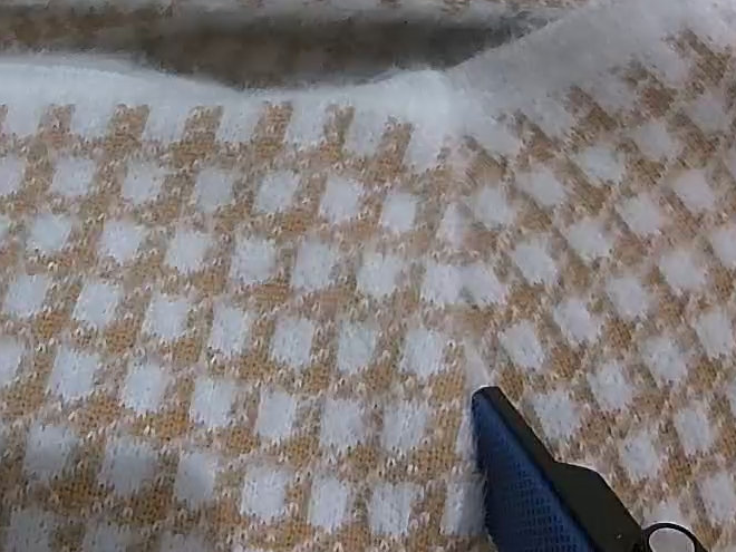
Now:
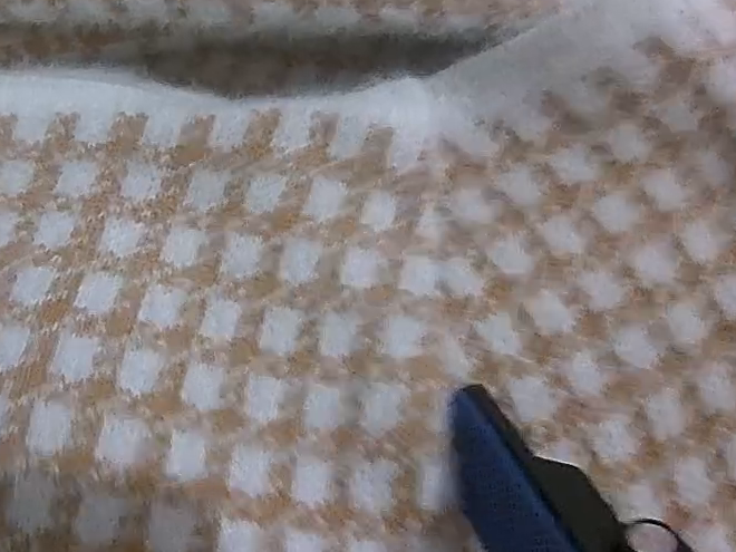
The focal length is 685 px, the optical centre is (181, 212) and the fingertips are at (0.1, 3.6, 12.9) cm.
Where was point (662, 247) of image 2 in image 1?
[692, 252]
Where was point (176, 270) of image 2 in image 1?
[181, 276]
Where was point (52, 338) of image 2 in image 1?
[49, 354]
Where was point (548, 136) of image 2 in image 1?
[573, 133]
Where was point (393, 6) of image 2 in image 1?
out of view
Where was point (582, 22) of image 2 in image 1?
[611, 13]
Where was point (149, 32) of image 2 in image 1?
[149, 16]
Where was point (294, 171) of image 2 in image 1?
[307, 169]
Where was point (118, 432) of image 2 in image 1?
[122, 455]
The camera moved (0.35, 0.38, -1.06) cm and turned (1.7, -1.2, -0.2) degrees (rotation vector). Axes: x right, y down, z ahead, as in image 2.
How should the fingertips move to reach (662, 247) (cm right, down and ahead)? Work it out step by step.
Match in image 1: (692, 252)
Lens distortion: too large to triangulate
Depth by eye ≈ 10.9 cm
Right of the camera ≈ 9.4 cm
Down from the camera ≈ 0.7 cm
From the fingertips = (right, down, depth) - fingertips = (9.4, 0.7, 10.9) - (0.1, 3.6, 12.9) = (9.3, -2.9, -2.0) cm
Would the fingertips close on that exact spot? no
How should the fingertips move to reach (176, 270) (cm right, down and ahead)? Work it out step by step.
Match in image 1: (181, 276)
Lens distortion: small
Without the rotation = (181, 276) rotated by (-1.7, 1.2, 0.2) degrees = (195, 297)
Disparity in y = 297 - 270 = 27 px
Pixels from centre = 297 - 212 = 85 px
Depth = (focal length * move down - pixels from centre * move ahead) / disparity = (685 * 0.38 - 85 * (-1.06)) / 27 = (260.3 - (-90.1)) / 27 = 350.4 / 27 = 13.0 cm
Right of the camera = (x - centre x) * depth / focal length = (176 - 181) * 13.0 / 685 = -0.1 cm
Down from the camera = (y - centre y) * depth / focal length = (270 - 212) * 13.0 / 685 = 1.1 cm
From the fingertips = (right, down, depth) - fingertips = (-0.1, 1.1, 13.0) - (0.1, 3.6, 12.9) = (-0.2, -2.5, 0.1) cm
Would the fingertips close on that exact spot? no
